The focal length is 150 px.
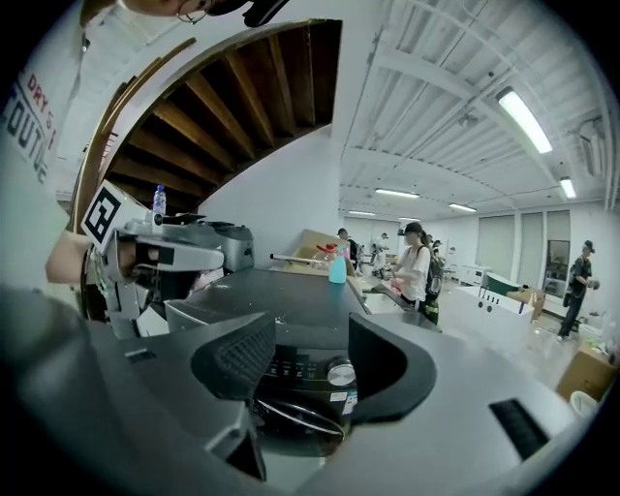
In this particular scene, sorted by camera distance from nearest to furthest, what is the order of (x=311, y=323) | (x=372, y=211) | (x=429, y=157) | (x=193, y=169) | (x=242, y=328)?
(x=242, y=328) → (x=311, y=323) → (x=193, y=169) → (x=429, y=157) → (x=372, y=211)

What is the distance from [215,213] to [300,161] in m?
1.266

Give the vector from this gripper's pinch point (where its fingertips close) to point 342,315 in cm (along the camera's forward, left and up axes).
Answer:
(28.1, -9.7, -14.7)

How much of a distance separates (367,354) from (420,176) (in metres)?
3.902

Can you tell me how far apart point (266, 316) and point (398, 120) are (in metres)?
2.342

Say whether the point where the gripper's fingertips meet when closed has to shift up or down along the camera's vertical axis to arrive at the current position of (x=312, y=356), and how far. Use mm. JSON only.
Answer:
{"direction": "down", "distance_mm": 176}

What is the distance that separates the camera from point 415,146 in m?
1.808

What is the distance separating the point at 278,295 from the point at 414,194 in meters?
4.054

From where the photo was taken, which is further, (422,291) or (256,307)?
(422,291)

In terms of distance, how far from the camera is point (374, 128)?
161.5cm

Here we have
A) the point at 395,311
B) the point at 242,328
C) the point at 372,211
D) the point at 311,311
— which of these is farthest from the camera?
the point at 372,211

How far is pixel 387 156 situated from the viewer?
220.9 centimetres

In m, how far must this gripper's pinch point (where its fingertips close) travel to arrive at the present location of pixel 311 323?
0.274

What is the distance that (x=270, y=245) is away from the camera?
176.0 centimetres

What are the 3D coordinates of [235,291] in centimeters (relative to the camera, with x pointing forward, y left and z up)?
(48.1, 26.8, -16.7)

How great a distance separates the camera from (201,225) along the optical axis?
66.6 centimetres

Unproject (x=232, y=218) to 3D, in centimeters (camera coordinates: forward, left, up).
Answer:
(169.3, 98.0, 32.6)

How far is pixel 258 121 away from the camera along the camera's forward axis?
3.587ft

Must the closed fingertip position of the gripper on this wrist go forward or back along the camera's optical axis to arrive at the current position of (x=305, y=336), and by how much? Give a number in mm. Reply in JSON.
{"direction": "forward", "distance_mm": 181}

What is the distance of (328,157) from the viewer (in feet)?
5.716

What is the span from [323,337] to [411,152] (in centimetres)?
299.8

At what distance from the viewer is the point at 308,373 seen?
254mm

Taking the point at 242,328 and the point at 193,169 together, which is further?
the point at 193,169

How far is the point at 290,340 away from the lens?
26.9 cm

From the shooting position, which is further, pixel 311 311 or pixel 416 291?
pixel 416 291

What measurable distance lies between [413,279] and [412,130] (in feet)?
6.443

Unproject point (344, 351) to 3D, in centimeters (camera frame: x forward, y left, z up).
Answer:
(25.6, -6.8, -21.6)
